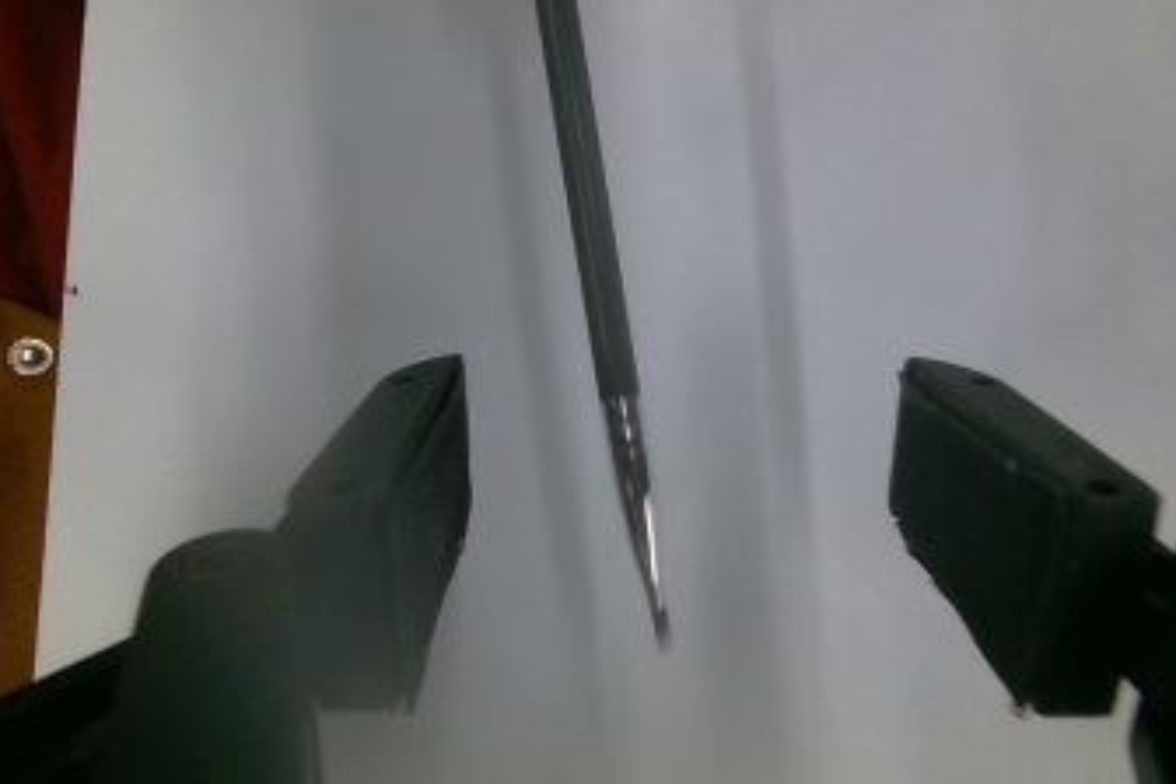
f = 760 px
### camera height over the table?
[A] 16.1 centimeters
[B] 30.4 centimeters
[A] 16.1 centimeters

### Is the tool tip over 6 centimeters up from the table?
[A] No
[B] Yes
[A] No

